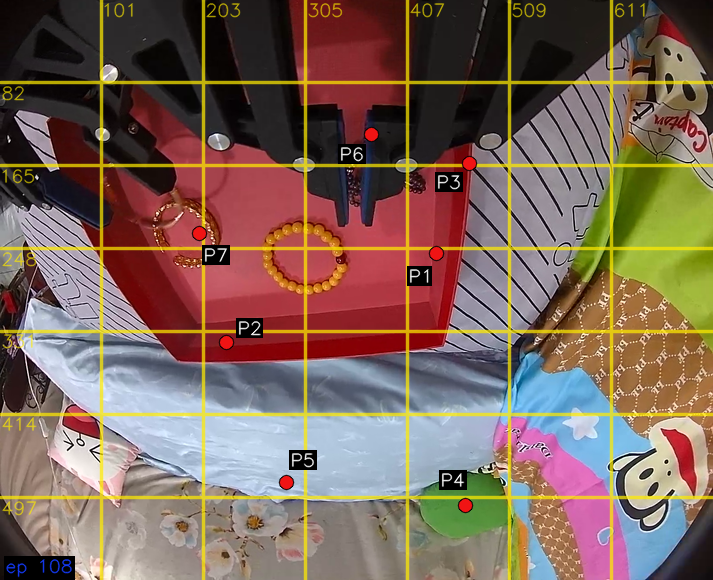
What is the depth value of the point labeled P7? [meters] 0.180 metres.
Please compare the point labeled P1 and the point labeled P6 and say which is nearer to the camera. The point labeled P6.
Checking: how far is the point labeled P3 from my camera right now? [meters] 0.109 metres.
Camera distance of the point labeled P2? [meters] 0.223 metres.
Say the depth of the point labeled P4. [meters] 0.619 metres.
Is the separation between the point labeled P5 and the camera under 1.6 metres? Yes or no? Yes.
